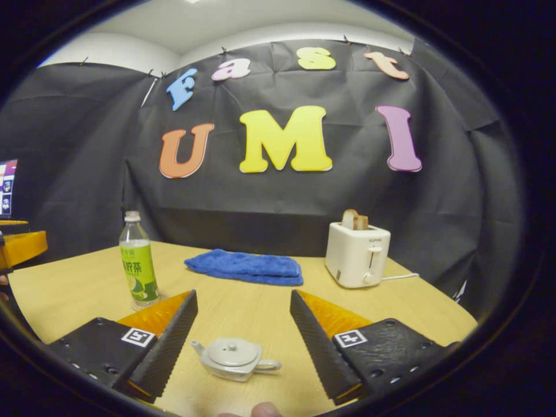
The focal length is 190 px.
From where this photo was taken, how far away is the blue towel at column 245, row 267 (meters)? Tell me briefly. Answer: Depth: 0.515 metres.
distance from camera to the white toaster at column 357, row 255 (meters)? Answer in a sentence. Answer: The camera is 0.406 metres from the white toaster at column 357, row 255.
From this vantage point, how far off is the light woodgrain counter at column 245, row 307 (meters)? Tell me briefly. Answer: Maybe 0.332 metres.
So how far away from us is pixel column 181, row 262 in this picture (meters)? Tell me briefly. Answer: Estimated at 0.549 metres.
